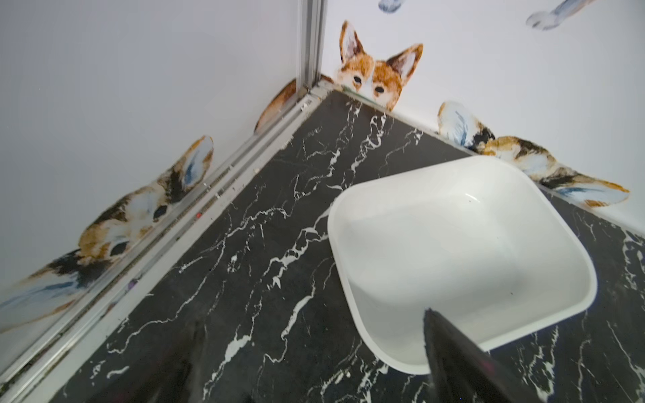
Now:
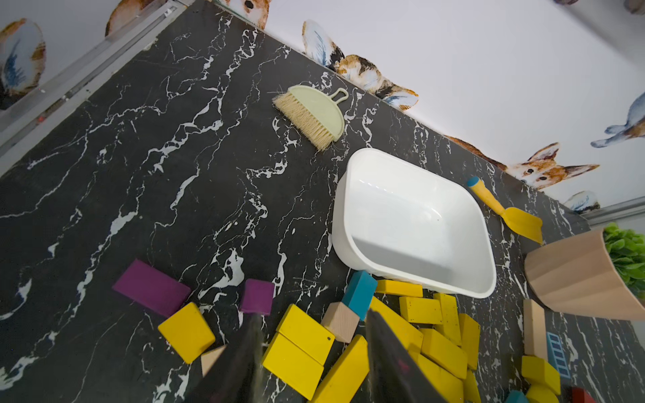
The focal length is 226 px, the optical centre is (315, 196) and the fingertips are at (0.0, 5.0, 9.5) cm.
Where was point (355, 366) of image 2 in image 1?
out of view
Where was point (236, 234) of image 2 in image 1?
[348, 392]
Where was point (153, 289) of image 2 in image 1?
out of view
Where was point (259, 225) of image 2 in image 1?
[376, 385]
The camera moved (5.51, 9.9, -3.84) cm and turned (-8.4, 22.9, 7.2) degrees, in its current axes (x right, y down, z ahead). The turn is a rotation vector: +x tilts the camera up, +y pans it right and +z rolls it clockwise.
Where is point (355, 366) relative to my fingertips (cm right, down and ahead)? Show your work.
In image 1: out of view, so can't triangulate
Depth by eye ≈ 24.2 cm
Right of the camera ≈ 4.2 cm
Down from the camera ≈ 17.1 cm
Offset = (right, down, depth) − fingertips = (4.2, 17.1, 24.2) − (0.0, 5.0, 9.5) = (4.2, 12.1, 14.7) cm
Between the fingers? no
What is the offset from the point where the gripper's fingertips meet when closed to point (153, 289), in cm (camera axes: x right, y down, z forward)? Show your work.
In image 1: out of view, so can't triangulate
Depth by eye ≈ 21.3 cm
Right of the camera ≈ -15.3 cm
Down from the camera ≈ 8.2 cm
Offset = (right, down, depth) − fingertips = (-15.3, 8.2, 21.3) − (0.0, 5.0, 9.5) = (-15.3, 3.2, 11.8) cm
Between the fingers? no
